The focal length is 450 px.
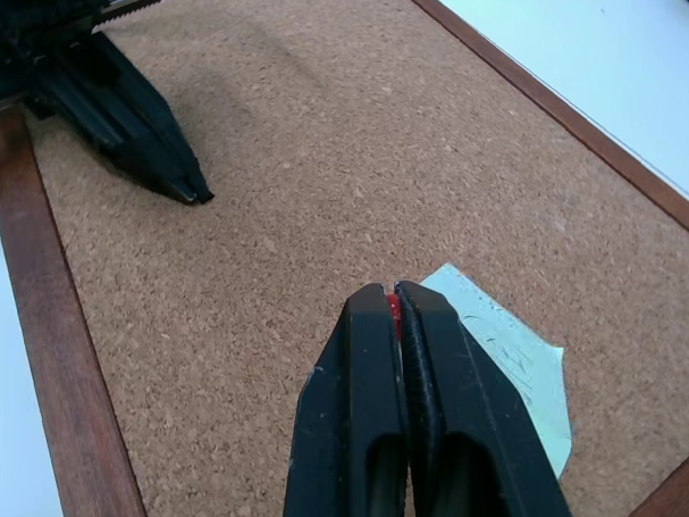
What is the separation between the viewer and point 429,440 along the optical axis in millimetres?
61

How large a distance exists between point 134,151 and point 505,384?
0.159 meters

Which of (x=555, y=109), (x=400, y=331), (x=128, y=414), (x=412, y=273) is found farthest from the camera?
(x=555, y=109)

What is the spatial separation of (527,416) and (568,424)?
0.360 ft

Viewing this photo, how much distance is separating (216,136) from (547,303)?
165 millimetres

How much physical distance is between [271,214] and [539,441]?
0.483ft

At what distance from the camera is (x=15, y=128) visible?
7.69 inches

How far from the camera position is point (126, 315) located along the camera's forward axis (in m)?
0.154

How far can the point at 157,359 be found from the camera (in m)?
0.146

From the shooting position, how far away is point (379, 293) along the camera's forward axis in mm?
89

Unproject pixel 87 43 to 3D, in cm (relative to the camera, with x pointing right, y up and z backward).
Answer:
(-10.3, 8.6, -17.6)

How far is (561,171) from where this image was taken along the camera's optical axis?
9.14 inches

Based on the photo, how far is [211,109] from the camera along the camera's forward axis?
0.221m

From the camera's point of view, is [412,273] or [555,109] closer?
[412,273]

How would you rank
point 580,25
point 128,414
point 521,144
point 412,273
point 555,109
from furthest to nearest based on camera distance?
point 580,25, point 555,109, point 521,144, point 412,273, point 128,414

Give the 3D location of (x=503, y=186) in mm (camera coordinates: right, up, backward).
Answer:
(78, 35, -218)

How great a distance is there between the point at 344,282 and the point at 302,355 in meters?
0.034

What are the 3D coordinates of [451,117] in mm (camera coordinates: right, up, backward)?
(59, 78, -245)

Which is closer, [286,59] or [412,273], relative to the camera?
[412,273]

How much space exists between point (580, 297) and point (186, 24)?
0.852 ft

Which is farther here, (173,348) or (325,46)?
(325,46)

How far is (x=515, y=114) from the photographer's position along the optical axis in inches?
10.09

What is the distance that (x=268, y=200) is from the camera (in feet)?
0.630
